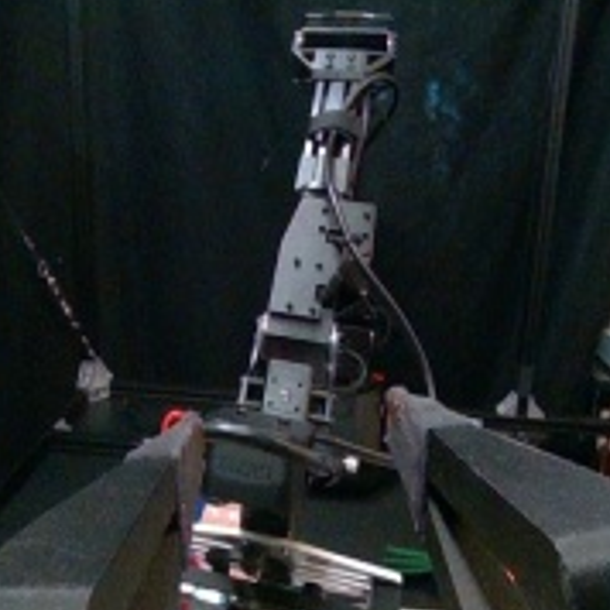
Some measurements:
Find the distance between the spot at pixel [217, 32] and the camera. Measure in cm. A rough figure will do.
79cm
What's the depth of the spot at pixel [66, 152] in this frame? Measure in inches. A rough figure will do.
30in
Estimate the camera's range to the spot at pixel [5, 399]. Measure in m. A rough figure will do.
0.63m
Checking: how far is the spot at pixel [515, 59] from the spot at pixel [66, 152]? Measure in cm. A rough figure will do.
66cm
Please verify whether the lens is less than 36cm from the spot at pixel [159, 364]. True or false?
false
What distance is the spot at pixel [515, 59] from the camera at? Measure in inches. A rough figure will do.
31in
